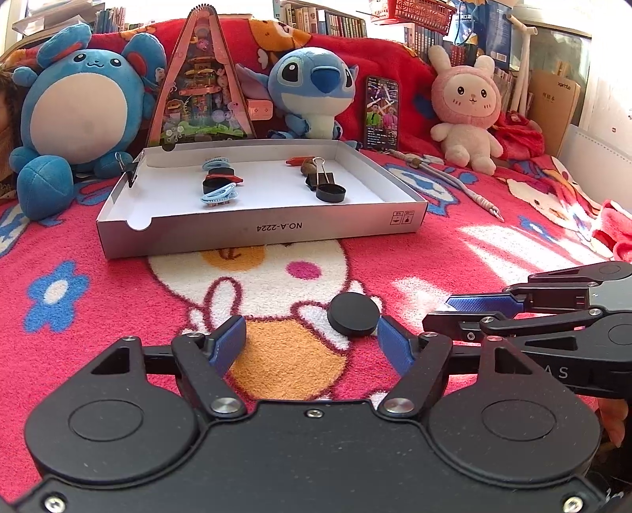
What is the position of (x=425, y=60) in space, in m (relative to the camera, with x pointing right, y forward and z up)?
(0.269, 0.570, 0.455)

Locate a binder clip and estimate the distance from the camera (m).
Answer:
[128, 166], 0.277 m

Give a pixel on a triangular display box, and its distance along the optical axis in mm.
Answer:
[202,79], 357 mm

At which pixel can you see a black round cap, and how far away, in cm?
(354, 315), 17.9 cm

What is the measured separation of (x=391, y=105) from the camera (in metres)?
0.55

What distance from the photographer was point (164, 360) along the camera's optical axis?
89mm

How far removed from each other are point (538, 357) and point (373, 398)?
8.6 cm

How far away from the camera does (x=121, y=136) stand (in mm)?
321

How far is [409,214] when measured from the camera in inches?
10.82

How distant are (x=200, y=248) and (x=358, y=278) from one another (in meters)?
0.12

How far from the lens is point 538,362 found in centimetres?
8.8

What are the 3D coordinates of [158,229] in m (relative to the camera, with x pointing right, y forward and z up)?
(-0.115, 0.197, 0.014)

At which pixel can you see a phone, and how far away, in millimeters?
(381,113), 547 millimeters

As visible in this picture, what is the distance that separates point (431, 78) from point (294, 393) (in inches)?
26.91

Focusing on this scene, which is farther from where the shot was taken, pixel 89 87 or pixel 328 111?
pixel 328 111

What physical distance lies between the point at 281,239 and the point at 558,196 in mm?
598

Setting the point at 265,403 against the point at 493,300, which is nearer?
the point at 265,403

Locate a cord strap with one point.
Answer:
(454, 182)

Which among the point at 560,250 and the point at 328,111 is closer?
the point at 560,250

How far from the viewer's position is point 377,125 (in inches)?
21.70

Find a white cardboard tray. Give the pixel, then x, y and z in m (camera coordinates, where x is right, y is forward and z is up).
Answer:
(253, 229), at (-0.047, 0.226, 0.015)

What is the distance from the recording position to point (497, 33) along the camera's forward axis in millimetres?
529

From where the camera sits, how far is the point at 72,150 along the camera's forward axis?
271 mm
